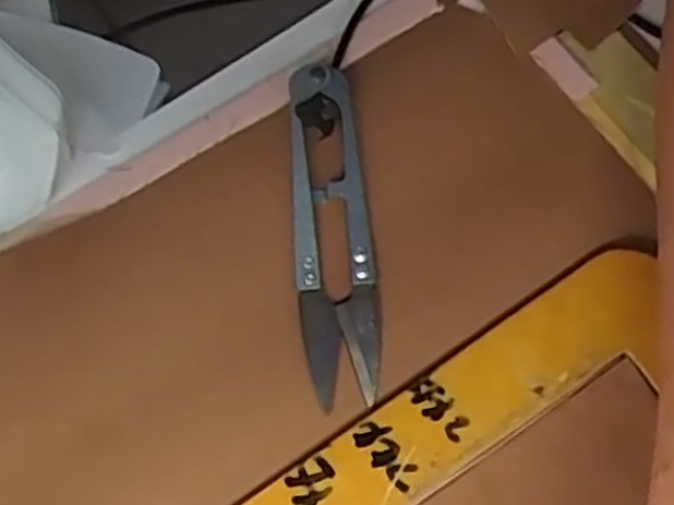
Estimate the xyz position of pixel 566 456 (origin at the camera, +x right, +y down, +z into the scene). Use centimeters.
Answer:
(6.0, 5.3, 21.9)

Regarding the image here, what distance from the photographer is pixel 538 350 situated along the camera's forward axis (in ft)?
0.74

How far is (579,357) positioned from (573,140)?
0.221ft

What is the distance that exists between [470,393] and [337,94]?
9.7cm

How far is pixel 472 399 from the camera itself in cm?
22.5

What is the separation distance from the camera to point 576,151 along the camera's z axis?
0.25m

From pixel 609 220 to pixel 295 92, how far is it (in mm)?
100

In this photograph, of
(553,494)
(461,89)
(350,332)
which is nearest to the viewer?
(553,494)

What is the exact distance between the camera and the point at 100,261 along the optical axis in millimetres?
251

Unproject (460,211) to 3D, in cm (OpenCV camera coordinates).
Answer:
(3.7, -1.2, 24.9)

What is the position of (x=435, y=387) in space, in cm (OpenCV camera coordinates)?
(2.7, 3.6, 22.6)

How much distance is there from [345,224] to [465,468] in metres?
0.08

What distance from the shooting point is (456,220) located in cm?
24.9

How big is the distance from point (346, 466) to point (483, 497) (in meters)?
0.04

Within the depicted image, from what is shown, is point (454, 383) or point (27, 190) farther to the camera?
point (27, 190)

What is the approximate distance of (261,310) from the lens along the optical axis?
24.5cm

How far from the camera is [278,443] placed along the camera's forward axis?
232 mm

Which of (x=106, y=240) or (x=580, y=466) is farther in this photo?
(x=106, y=240)

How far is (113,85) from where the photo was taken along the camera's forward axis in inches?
10.55

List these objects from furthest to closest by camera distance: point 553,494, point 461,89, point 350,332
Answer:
point 461,89 → point 350,332 → point 553,494

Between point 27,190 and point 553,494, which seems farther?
point 27,190

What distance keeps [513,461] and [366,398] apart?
0.139 feet

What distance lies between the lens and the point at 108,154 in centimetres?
26.4
